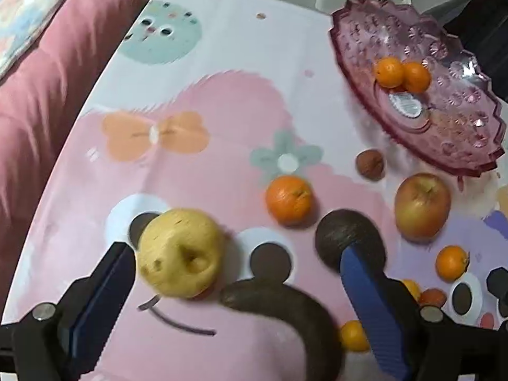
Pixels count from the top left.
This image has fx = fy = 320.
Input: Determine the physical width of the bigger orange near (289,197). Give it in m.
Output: 0.042 meters
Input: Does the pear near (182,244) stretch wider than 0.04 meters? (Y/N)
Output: Y
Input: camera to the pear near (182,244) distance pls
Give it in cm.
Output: 22.7 centimeters
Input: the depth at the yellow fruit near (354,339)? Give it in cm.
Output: 23.9 centimeters
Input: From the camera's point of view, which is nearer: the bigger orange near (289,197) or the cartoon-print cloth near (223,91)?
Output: the bigger orange
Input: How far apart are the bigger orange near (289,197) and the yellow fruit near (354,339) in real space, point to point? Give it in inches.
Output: 5.6 inches
